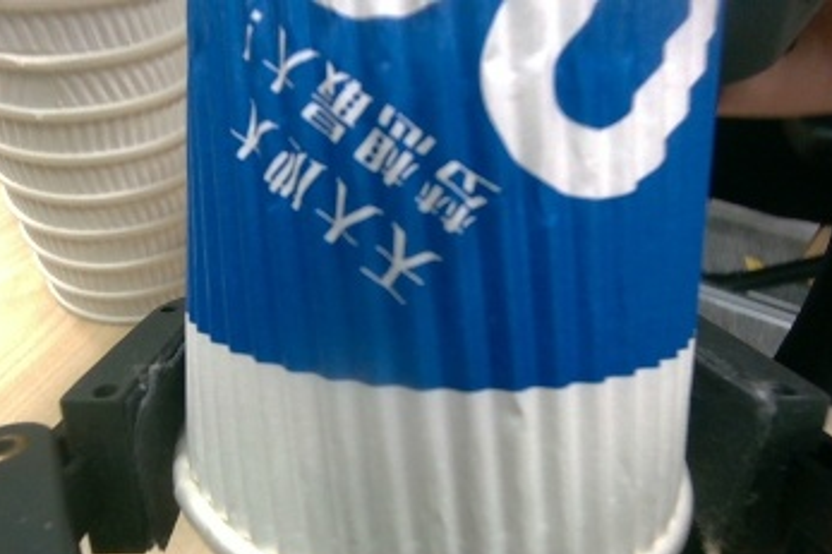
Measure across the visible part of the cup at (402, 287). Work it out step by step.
Actual size ~ 5.9 cm
Opposite edges: (188, 287), (696, 287)
Size in pixels = 696 - 188 = 508 px
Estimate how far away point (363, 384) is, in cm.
5.3
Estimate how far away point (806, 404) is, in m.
0.062
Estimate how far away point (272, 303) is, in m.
0.055
